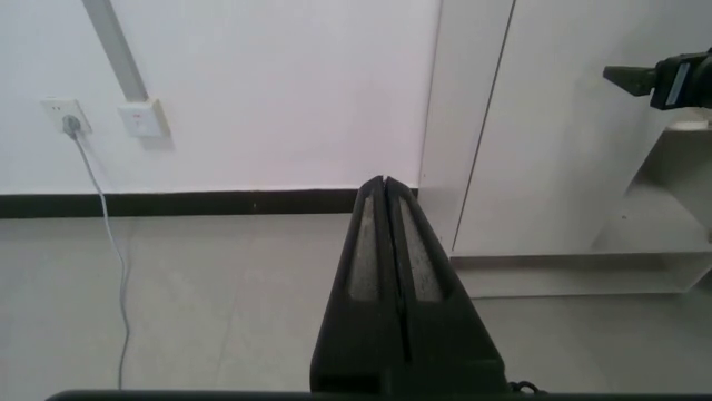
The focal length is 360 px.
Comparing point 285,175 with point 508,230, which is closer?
point 508,230

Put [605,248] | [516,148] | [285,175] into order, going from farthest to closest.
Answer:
[285,175], [605,248], [516,148]

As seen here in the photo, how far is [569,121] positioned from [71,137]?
71.1 centimetres

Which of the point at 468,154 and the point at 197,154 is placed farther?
the point at 197,154

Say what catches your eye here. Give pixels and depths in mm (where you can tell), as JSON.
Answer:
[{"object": "plugged cable", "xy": [71, 127]}, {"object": "cabinet", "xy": [556, 134], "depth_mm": 381}]

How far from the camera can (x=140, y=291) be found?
604 millimetres

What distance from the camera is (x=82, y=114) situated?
1.890ft

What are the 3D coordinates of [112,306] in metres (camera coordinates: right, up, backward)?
(-0.392, -0.167, -0.586)

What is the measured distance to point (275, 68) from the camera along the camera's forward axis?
0.54m

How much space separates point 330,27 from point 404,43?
10.8cm

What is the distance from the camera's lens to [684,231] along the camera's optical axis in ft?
1.80

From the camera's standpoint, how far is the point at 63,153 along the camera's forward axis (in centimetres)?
61.7

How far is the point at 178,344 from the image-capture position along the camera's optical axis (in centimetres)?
54.5

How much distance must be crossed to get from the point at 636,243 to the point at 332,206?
498 mm

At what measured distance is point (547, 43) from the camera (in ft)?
1.04

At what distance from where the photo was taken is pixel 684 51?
13.07 inches

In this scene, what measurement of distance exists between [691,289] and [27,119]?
1.16 m

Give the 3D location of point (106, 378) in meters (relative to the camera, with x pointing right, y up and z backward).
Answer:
(-0.353, -0.249, -0.512)
